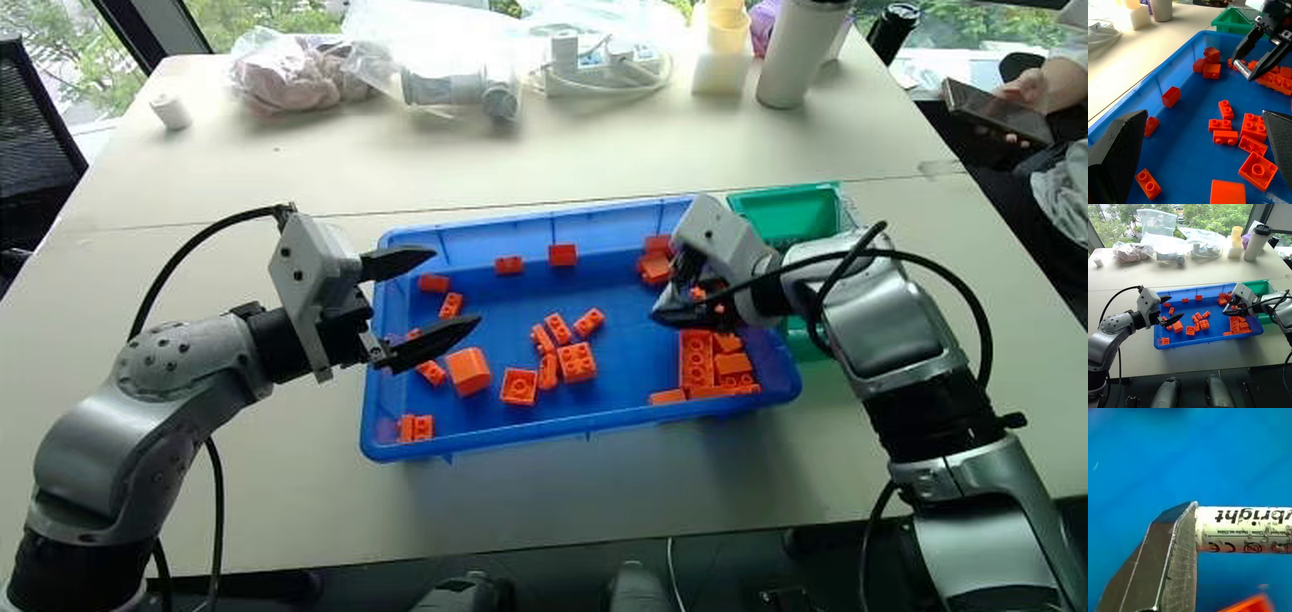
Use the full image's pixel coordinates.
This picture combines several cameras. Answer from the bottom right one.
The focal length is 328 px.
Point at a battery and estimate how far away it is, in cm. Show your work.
Pixel: (1271, 529)
Endpoints: (1274, 553), (1275, 507)
Apparent span = √((1275 − 1274)² + (553 − 507)²) = 46 px
True span ≈ 1.4 cm
Depth = focal length × true span ÷ apparent span = 328 × 1.4 ÷ 46 = 10.0 cm
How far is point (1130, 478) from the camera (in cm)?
12.5
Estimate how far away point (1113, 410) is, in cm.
13.0
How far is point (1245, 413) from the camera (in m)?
0.132
